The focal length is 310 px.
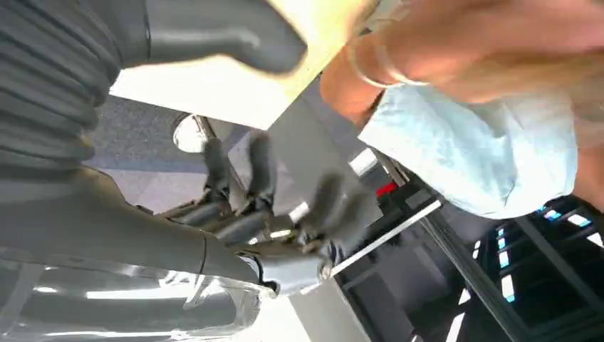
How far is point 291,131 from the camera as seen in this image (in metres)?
1.159

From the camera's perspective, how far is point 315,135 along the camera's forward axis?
1.115 m

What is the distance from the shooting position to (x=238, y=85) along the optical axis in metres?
0.493

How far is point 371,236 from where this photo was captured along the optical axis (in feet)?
3.055

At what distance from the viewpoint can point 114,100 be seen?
1231 millimetres

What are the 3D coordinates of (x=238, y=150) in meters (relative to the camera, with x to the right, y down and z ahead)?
(-0.405, -0.144, 1.964)

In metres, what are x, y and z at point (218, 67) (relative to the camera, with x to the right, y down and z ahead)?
(-0.120, -0.151, 0.439)

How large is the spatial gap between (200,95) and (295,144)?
682 millimetres

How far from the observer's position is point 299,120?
1157mm

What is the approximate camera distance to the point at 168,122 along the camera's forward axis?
147.4cm

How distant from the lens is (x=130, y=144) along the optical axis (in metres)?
1.459

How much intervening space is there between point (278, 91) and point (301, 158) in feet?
1.822

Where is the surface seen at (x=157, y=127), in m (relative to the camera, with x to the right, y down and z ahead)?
(-0.693, -0.218, 1.470)

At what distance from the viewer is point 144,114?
136.4cm

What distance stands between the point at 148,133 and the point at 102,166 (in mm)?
274

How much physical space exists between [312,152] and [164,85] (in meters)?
0.725
